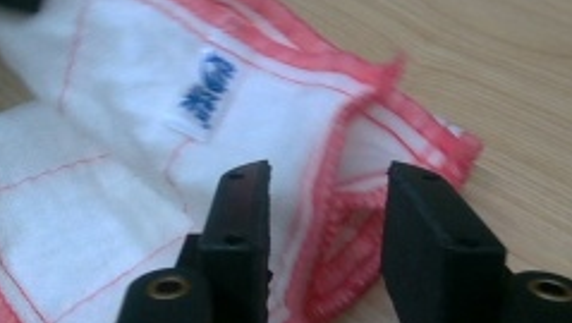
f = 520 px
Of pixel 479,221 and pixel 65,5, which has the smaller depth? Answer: Pixel 479,221.
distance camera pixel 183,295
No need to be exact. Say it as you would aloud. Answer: Seven centimetres.
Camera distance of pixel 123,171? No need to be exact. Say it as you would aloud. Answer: Seventeen centimetres.
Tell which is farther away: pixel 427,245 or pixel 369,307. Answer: Pixel 369,307.
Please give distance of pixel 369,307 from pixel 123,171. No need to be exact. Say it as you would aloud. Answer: Nine centimetres.
